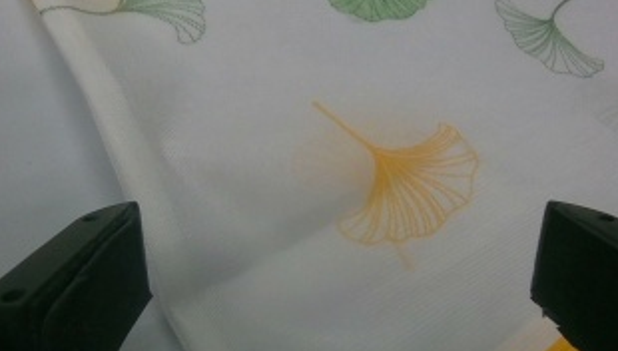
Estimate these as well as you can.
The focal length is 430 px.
**Question:** Camera-to-spot at pixel [465, 346] range? Give it in inches. No need to be exact.
**Answer:** 5 in.

**Question:** The spot at pixel [545, 138] to the spot at pixel [210, 132], how far? Give it in inches. No need to be exact.
**Answer:** 5 in.

**Question:** Are the camera and the spot at pixel [495, 96] less than 4 in apart?
**Answer:** No.

**Question:** Report the depth value at the spot at pixel [210, 132]. Give it in inches. No need to be exact.
**Answer:** 6 in.

**Question:** The spot at pixel [427, 60] to the spot at pixel [308, 206], how far? Give it in inches. No need to be exact.
**Answer:** 3 in.

**Question:** Find the depth of the spot at pixel [545, 138]. Give it in inches. No need to be exact.
**Answer:** 7 in.

